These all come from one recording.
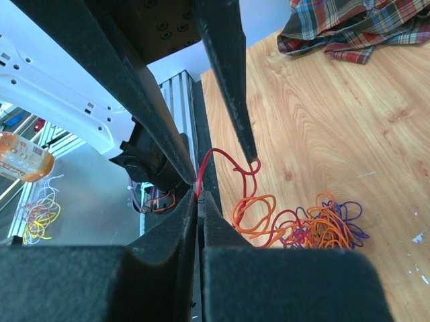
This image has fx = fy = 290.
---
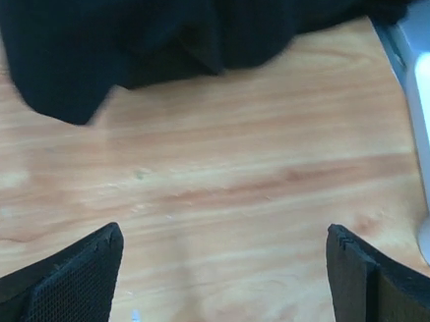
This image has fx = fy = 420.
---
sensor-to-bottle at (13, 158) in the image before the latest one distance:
712 mm.
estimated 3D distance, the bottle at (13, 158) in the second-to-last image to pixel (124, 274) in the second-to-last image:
839 mm.
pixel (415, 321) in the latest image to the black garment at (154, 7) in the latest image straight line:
158 mm.
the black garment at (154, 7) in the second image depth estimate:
183 mm.
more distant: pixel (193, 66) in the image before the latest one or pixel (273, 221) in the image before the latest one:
Pixel (193, 66) in the image before the latest one.
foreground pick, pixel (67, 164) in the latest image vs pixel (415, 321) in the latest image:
Pixel (415, 321) in the latest image.
